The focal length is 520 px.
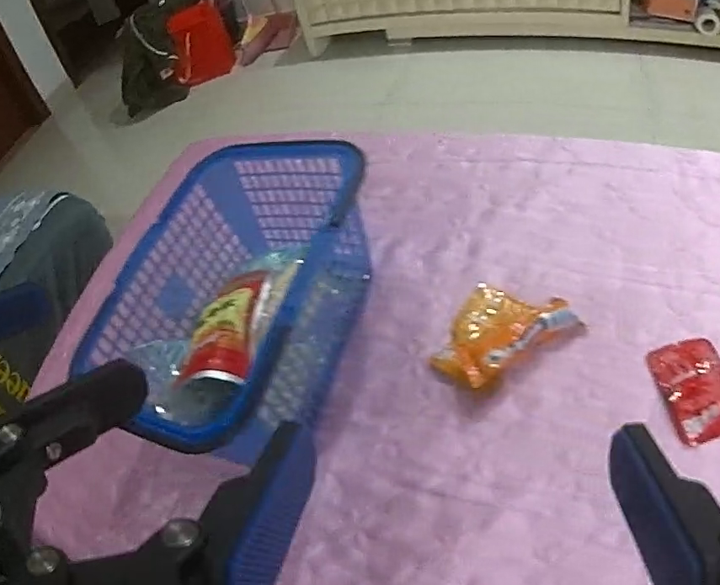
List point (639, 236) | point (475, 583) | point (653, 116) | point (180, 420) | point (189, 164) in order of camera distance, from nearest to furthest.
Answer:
1. point (475, 583)
2. point (180, 420)
3. point (639, 236)
4. point (189, 164)
5. point (653, 116)

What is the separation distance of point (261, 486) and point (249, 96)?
1.893 meters

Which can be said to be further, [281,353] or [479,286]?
[479,286]

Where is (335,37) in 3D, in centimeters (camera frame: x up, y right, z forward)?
(101.5, -13.4, 189.7)

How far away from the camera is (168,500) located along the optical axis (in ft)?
1.321

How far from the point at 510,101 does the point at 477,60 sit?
0.286 meters

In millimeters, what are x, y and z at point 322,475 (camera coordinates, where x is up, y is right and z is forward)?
(-140, -33, 380)

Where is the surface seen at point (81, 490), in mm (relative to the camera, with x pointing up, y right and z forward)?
(-189, -286, 432)

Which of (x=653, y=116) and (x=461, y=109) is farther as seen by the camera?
(x=461, y=109)

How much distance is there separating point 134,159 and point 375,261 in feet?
5.369

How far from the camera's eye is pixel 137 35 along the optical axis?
5.692ft

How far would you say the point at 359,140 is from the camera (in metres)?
0.630

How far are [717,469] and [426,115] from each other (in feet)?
4.212

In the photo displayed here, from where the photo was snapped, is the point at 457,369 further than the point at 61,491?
No

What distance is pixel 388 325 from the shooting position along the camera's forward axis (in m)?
0.448

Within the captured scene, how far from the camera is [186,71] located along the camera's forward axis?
1.923 m

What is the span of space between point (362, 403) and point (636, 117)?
1.191 metres

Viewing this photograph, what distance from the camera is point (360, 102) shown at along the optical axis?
1.537 meters

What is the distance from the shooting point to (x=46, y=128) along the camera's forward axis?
247.5 centimetres

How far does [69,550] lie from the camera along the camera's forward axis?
0.395 m

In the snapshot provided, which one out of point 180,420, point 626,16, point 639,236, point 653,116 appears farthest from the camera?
point 626,16

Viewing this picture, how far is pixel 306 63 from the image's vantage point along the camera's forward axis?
71.76 inches

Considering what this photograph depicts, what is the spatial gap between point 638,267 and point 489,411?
19.0 centimetres
